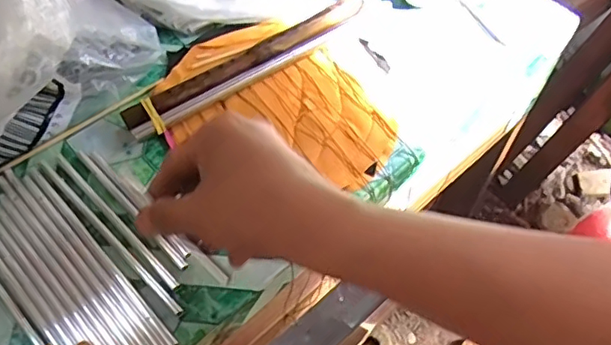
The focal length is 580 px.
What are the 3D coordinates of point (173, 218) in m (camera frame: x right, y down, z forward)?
(-0.071, 0.025, 0.308)

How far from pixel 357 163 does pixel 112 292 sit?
189mm

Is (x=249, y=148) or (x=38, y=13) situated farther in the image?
(x=38, y=13)

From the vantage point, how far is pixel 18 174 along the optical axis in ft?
1.368

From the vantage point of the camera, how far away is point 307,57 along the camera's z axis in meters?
0.468

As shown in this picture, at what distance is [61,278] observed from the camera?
0.377 m

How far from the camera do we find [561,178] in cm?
108.8

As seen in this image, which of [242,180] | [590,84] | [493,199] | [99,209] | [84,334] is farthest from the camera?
[493,199]

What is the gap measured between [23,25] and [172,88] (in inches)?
4.43

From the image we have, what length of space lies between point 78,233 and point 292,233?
190mm

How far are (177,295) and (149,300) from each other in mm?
18

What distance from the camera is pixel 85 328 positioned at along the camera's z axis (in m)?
0.360

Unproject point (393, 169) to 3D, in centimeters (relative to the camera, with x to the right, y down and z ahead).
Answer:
(6.5, -0.2, 42.6)

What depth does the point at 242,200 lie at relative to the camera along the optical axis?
0.920 feet

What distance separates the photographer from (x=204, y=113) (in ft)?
1.459

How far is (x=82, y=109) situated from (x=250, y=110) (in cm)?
12.9

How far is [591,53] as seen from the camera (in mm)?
808

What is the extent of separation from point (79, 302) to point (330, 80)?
9.56 inches

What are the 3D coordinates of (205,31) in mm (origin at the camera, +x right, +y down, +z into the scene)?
(-85, -120, 491)

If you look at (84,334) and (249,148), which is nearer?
(249,148)

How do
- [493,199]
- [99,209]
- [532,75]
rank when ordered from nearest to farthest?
[99,209]
[532,75]
[493,199]

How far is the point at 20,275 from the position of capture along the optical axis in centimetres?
37.7

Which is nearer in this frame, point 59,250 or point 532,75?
point 59,250
